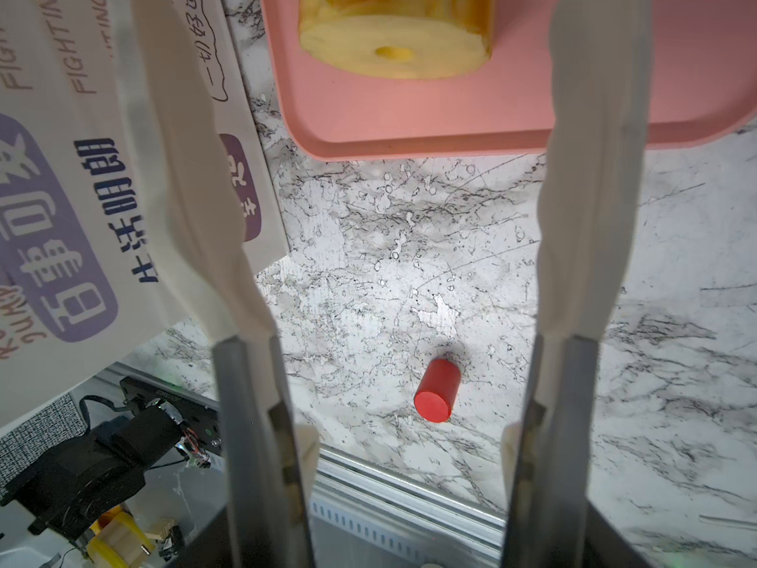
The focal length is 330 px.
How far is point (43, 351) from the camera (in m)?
0.151
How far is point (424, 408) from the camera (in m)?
0.245
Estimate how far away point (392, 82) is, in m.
0.205
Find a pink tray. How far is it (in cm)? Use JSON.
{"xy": [729, 33], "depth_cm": 14.6}
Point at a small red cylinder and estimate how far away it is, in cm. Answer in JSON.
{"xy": [439, 387], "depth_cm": 24.3}
